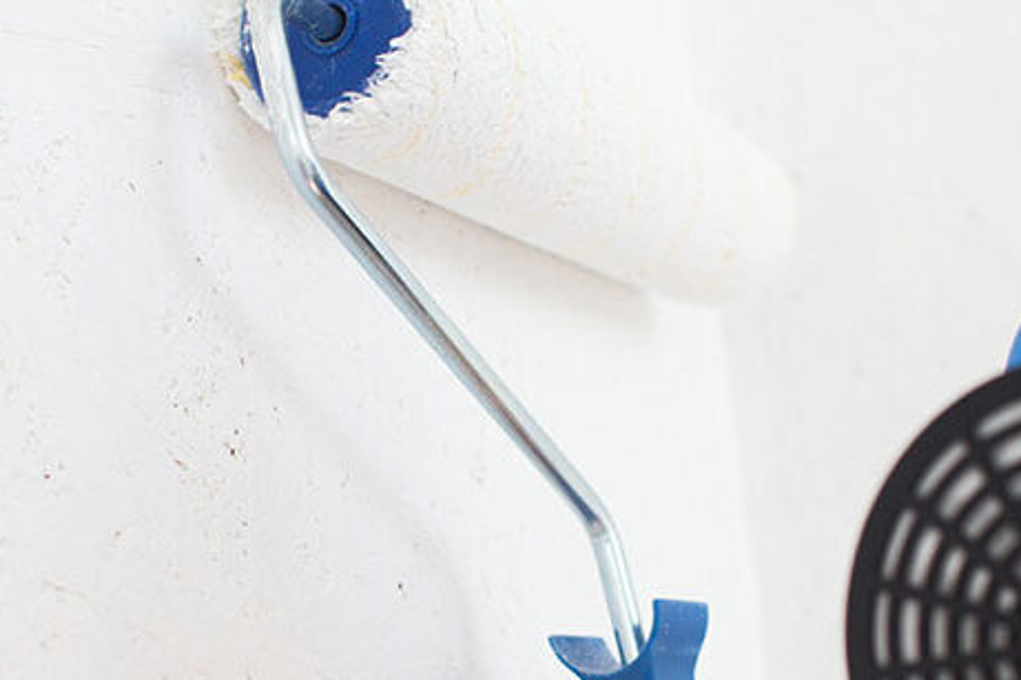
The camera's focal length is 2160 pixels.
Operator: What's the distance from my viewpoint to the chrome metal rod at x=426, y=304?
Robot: 49.3 centimetres
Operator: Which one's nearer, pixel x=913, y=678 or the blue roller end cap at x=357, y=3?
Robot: pixel x=913, y=678
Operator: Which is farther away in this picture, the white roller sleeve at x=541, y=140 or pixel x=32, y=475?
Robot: the white roller sleeve at x=541, y=140
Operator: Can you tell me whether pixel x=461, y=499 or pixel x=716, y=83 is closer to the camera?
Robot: pixel x=461, y=499
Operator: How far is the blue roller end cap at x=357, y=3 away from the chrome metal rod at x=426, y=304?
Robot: 6.9 centimetres
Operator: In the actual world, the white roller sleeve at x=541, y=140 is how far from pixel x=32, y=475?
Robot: 16.7 centimetres
